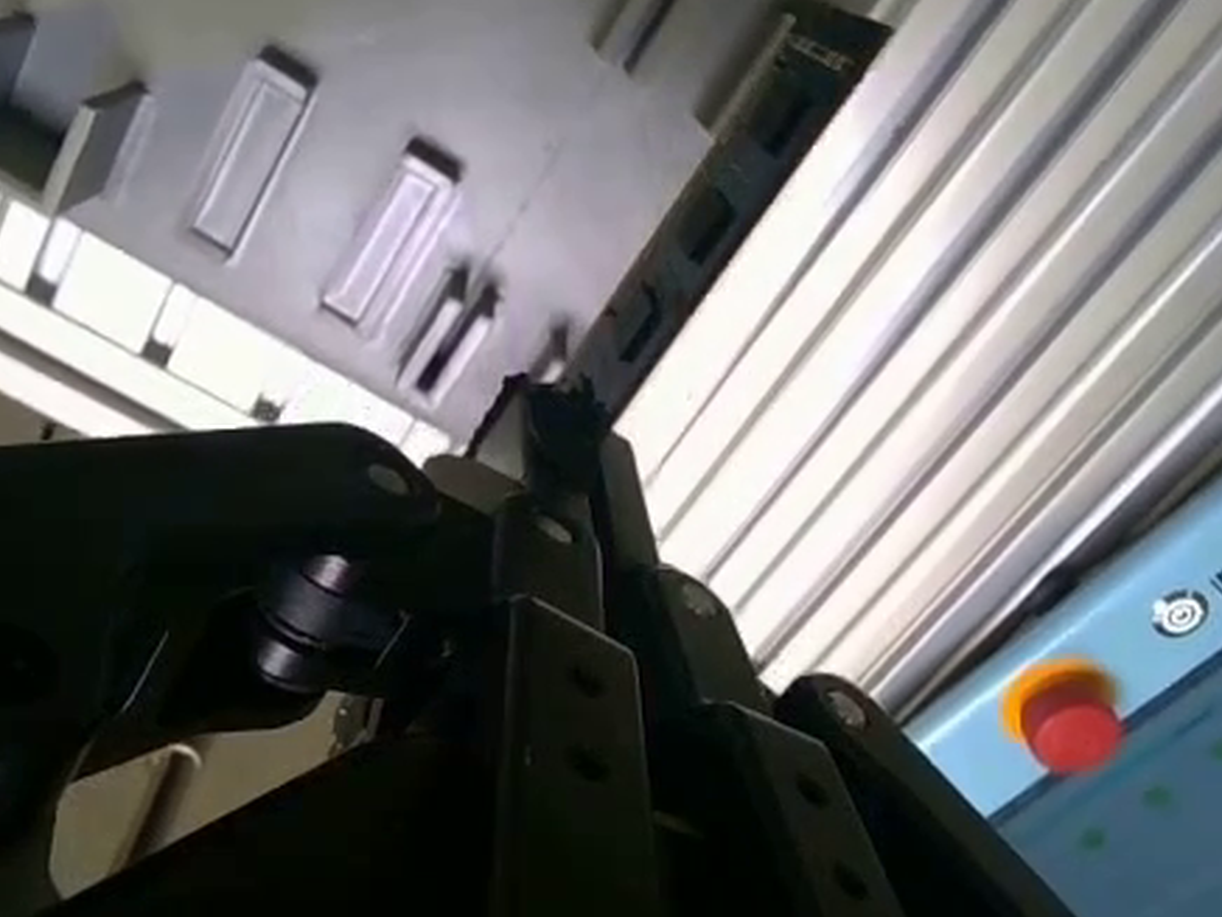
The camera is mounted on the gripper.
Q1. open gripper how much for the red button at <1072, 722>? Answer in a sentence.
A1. The red button at <1072, 722> has a width of 2.8 cm.

